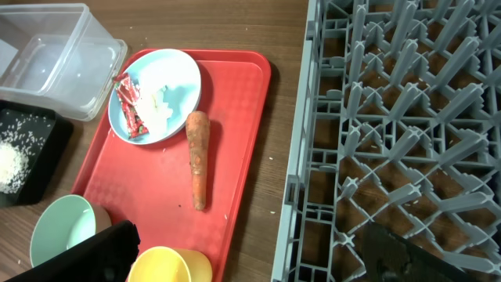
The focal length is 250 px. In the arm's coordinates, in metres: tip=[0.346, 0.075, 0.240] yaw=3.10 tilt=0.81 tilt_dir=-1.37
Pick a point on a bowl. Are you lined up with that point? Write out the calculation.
Bowl: at (73, 219)
Going straight down, the gripper lands at: (288, 234)
Offset right in the picture ≈ -0.359 m
Offset up in the picture ≈ 0.020 m
Picture right, in the arm's axes = (cos(yaw), sin(yaw)) = (cos(3.10), sin(3.10)) = (-0.999, 0.042)
Picture up, in the arm's axes = (-sin(yaw), cos(yaw)) = (-0.042, -0.999)
Move = offset right × picture right + offset up × picture up = -0.359 × (-0.999, 0.042) + 0.020 × (-0.042, -0.999) = (0.358, -0.035) m
Target = tip + move = (0.346, 0.075) + (0.358, -0.035) = (0.704, 0.040) m
Length of the move = √(0.358² + (-0.035)²) = 0.360 m
Lined up (within 0.02 m)? 0.360 ≥ 0.02, so no
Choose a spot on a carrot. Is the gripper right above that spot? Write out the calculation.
Carrot: at (197, 121)
Going straight down, the gripper lands at: (288, 234)
Offset right in the picture ≈ -0.132 m
Offset up in the picture ≈ 0.157 m
Picture right, in the arm's axes = (cos(yaw), sin(yaw)) = (cos(3.10), sin(3.10)) = (-0.999, 0.042)
Picture up, in the arm's axes = (-sin(yaw), cos(yaw)) = (-0.042, -0.999)
Move = offset right × picture right + offset up × picture up = -0.132 × (-0.999, 0.042) + 0.157 × (-0.042, -0.999) = (0.125, -0.162) m
Target = tip + move = (0.346, 0.075) + (0.125, -0.162) = (0.471, -0.087) m
Length of the move = √(0.125² + (-0.162)²) = 0.205 m
Lined up (within 0.02 m)? 0.205 ≥ 0.02, so no
